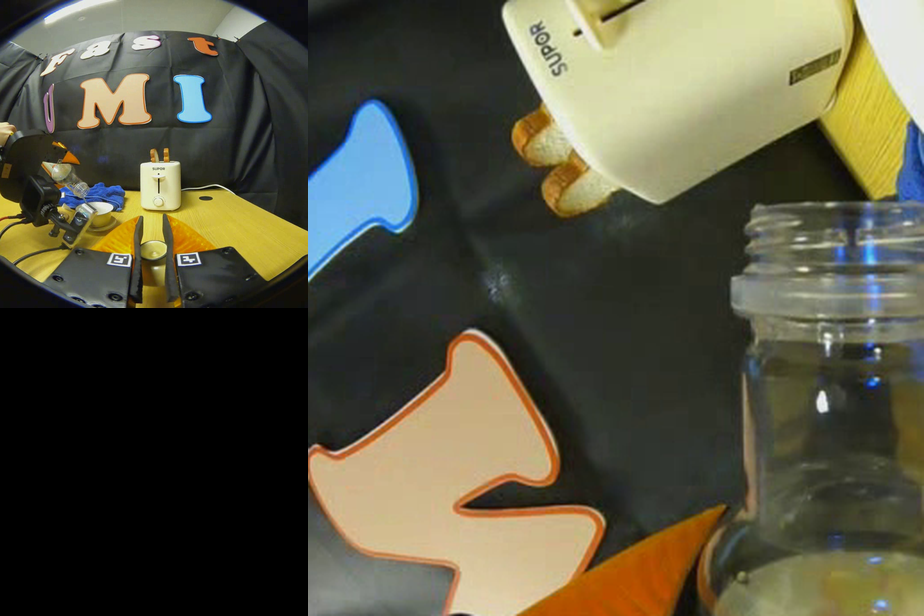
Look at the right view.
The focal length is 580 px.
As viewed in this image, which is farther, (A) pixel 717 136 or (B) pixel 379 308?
(B) pixel 379 308

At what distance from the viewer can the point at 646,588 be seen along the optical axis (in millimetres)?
107

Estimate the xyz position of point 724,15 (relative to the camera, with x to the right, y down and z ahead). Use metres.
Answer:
(0.042, -0.167, 0.252)

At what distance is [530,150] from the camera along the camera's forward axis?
0.38m

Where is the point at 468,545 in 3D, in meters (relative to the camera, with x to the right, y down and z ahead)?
(-0.165, 0.249, 0.504)

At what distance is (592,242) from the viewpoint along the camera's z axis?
0.49 meters

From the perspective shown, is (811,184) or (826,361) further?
(811,184)

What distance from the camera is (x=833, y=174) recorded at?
17.95 inches

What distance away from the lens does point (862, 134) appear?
37.6 cm

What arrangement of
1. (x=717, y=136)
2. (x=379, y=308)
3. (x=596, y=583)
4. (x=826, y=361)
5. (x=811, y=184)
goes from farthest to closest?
(x=379, y=308), (x=811, y=184), (x=717, y=136), (x=596, y=583), (x=826, y=361)

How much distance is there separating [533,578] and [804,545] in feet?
1.57

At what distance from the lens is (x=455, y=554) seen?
19.97 inches

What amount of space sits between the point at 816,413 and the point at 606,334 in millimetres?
402

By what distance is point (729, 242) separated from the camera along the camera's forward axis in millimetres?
468

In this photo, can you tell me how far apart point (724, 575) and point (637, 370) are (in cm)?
38.2

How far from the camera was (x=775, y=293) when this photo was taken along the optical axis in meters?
0.09

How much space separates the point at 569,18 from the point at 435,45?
1.004 ft

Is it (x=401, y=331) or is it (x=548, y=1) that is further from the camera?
(x=401, y=331)

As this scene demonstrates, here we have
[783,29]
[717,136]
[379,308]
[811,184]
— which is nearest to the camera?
[783,29]

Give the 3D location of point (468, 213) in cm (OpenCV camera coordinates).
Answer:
(-14.9, -9.7, 53.8)

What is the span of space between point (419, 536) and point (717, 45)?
0.54 metres

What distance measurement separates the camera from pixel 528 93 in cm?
51.1

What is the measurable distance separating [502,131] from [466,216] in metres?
0.10
